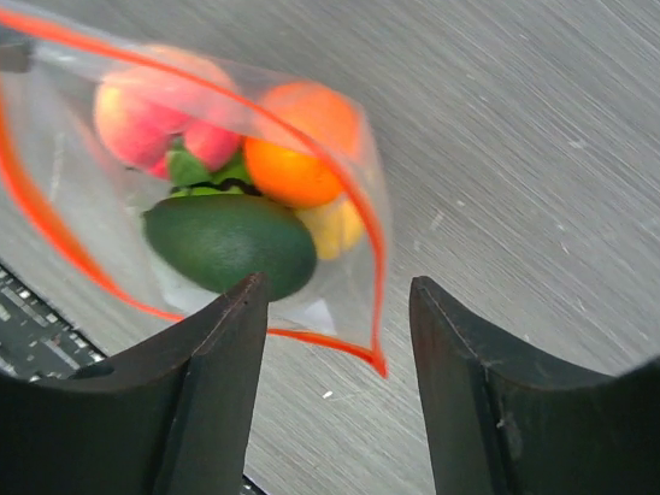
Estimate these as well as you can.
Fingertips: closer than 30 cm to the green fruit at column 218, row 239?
Yes
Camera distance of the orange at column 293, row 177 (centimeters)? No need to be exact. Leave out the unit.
27
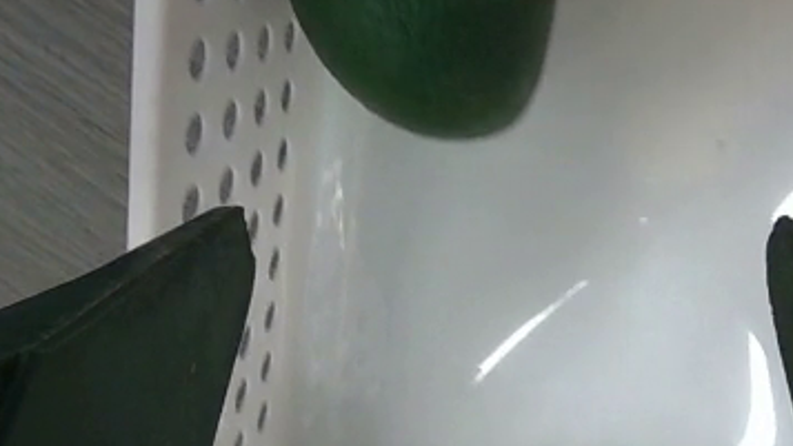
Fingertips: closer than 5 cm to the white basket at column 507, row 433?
No
